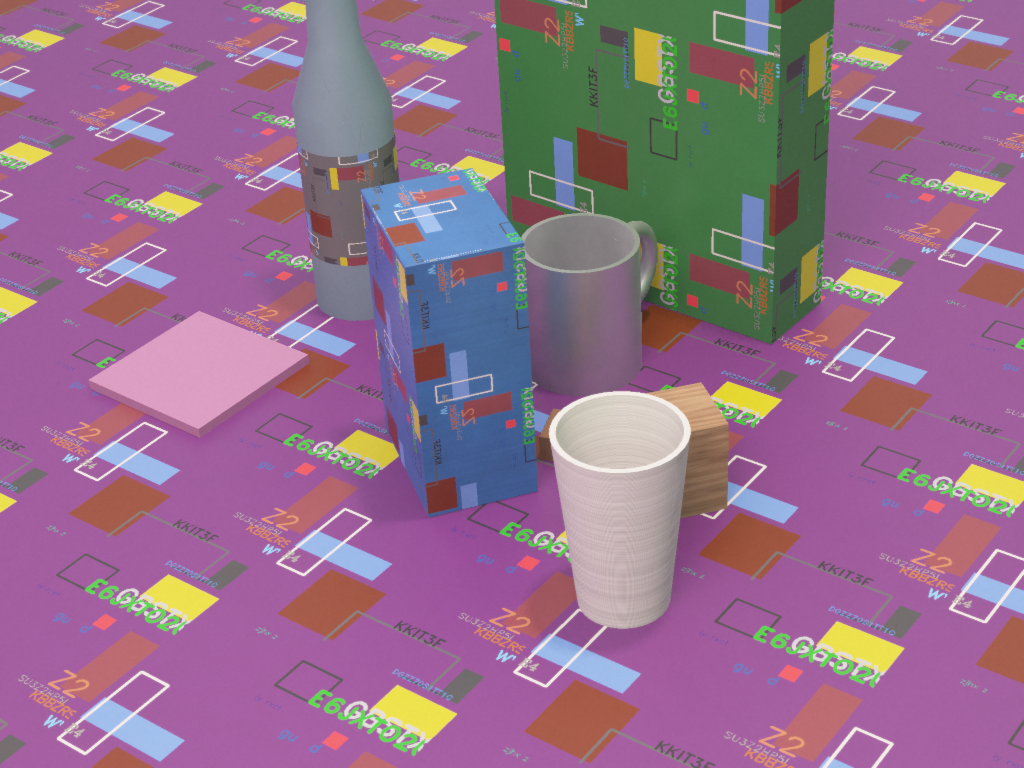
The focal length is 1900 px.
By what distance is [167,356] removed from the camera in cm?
116.1

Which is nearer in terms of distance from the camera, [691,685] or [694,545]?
[691,685]

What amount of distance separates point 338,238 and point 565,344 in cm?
16.7

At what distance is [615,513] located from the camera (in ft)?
2.927

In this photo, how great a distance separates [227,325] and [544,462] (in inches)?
9.73

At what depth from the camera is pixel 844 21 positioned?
154.3 cm

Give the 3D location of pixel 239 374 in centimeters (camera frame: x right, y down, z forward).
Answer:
(-16.4, -0.6, 114.0)

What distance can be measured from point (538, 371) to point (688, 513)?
6.03 inches

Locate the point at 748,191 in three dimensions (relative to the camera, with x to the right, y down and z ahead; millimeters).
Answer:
(137, -112, 1102)

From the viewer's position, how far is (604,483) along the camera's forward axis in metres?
0.881

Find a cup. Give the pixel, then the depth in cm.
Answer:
(621, 503), 88.8 cm

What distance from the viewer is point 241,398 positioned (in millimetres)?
1118

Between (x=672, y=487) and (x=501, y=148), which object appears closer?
(x=672, y=487)

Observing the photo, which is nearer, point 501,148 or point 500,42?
point 500,42

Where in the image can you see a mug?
(587, 304)

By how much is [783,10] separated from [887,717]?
15.28 inches

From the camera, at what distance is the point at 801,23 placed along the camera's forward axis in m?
1.051

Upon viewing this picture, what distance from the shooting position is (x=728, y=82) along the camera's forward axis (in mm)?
1074

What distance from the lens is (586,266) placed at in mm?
1141
